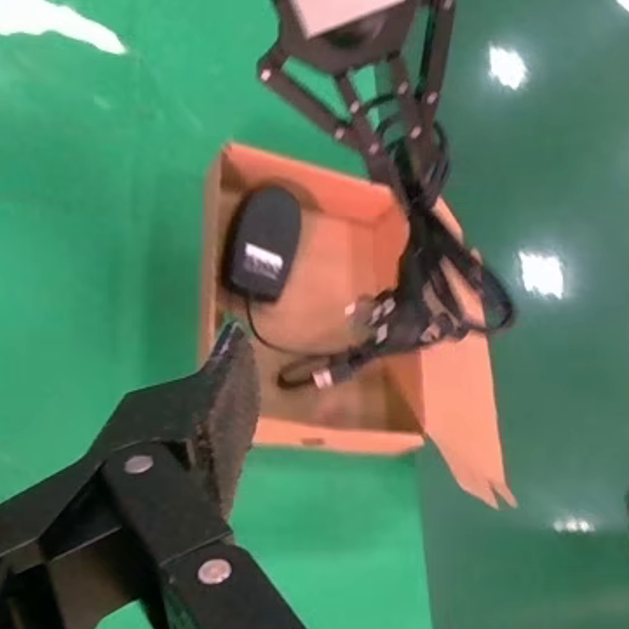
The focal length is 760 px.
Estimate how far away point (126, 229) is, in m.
0.626
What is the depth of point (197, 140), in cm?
70.7
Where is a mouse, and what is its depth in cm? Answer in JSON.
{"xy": [263, 244], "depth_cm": 64.7}
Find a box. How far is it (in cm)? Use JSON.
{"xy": [345, 424], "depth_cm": 66.9}
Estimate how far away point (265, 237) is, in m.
0.651
